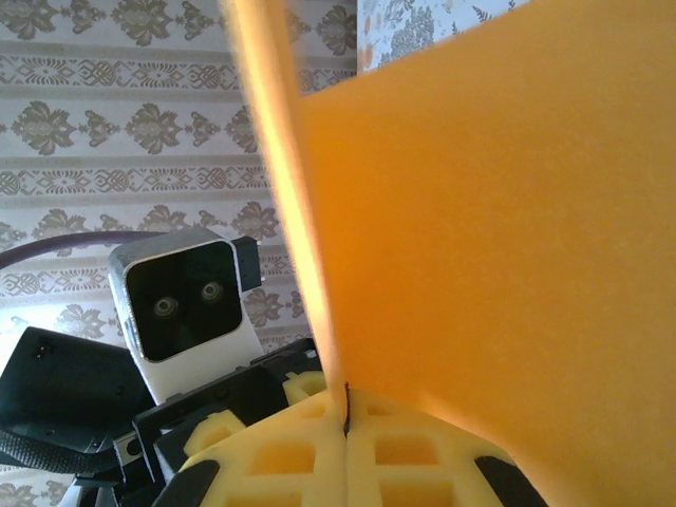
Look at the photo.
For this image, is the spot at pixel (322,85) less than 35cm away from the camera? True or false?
false
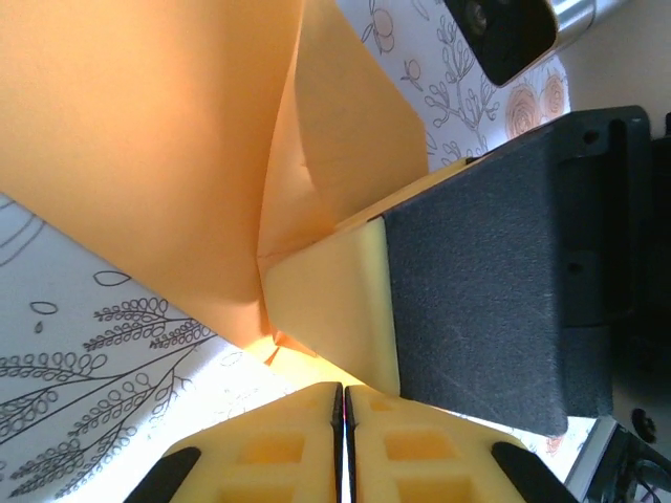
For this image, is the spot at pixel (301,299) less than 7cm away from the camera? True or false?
false
